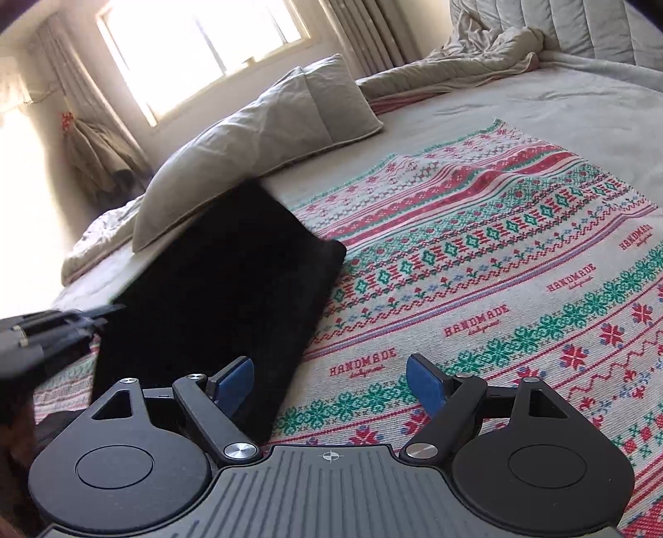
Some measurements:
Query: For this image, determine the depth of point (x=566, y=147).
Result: ~23.8 centimeters
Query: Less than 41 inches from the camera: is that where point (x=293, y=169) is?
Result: Yes
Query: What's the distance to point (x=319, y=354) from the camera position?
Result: ~18.7 centimeters
